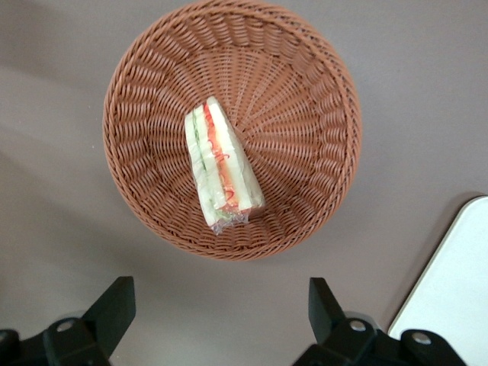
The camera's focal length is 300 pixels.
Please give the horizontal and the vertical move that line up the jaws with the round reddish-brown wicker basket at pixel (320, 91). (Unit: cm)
Depth aside, aligning with the round reddish-brown wicker basket needs a move of 9.8cm to the right and 13.1cm up.
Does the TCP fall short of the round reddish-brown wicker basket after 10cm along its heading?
Yes
